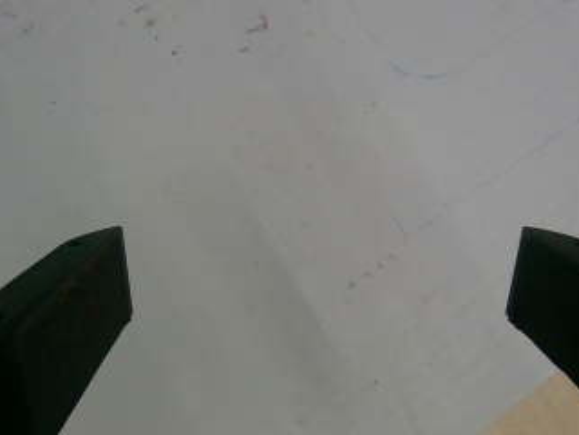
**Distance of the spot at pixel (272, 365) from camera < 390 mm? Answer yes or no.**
Yes.

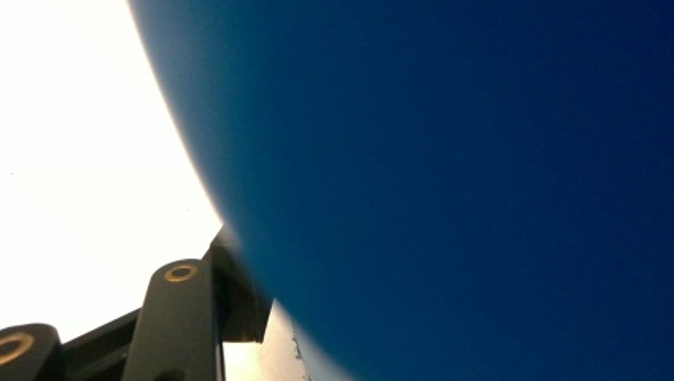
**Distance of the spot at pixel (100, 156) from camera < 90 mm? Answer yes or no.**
No.

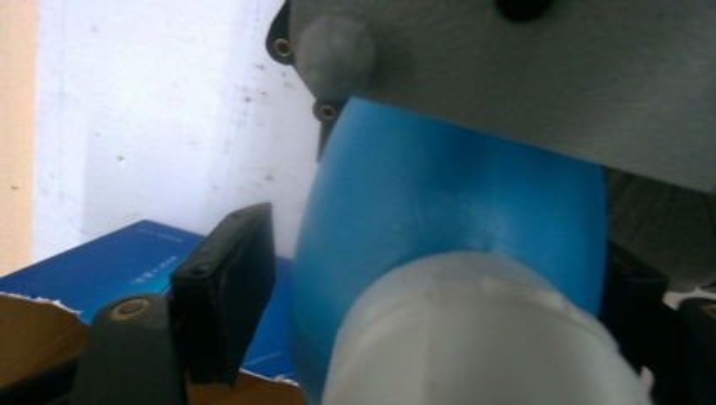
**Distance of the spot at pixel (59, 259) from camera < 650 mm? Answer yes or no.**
Yes.

